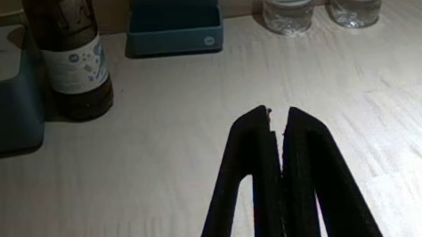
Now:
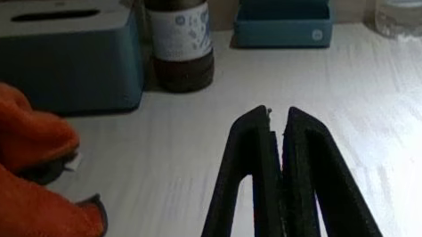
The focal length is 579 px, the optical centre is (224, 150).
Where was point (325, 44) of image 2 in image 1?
[218, 48]
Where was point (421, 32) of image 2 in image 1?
[307, 24]
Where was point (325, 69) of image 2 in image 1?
[220, 78]
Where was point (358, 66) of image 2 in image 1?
[250, 72]
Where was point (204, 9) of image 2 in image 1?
[96, 42]
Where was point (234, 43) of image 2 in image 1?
[129, 52]
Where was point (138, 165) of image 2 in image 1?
[52, 215]
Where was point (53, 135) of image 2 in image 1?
out of view
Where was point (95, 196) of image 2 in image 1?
out of view
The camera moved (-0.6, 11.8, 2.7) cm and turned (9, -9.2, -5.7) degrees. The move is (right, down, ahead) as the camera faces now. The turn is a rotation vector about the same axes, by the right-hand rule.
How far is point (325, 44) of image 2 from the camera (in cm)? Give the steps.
Same point in image 1: (218, 48)
Lens distortion: small
Corrected for the turn = (218, 48) rotated by (-9, 9.2, 5.7) degrees = (317, 144)
Disparity in y = 144 - 44 = 100 px
Pixels from centre = 144 - 150 = -6 px
Depth = (focal length * move down - pixels from centre * move ahead) / disparity = (579 * 11.8 - (-6) * 2.7) / 100 = (6832.2 - (-16.2)) / 100 = 6848.4 / 100 = 68.5 cm
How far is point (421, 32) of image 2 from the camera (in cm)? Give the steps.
Same point in image 1: (307, 24)
Lens distortion: small
Corrected for the turn = (307, 24) rotated by (-9, 9.2, 5.7) degrees = (410, 128)
Disparity in y = 128 - 32 = 96 px
Pixels from centre = 128 - 150 = -22 px
Depth = (focal length * move down - pixels from centre * move ahead) / disparity = (579 * 11.8 - (-22) * 2.7) / 96 = (6832.2 - (-59.4)) / 96 = 6891.6 / 96 = 71.8 cm
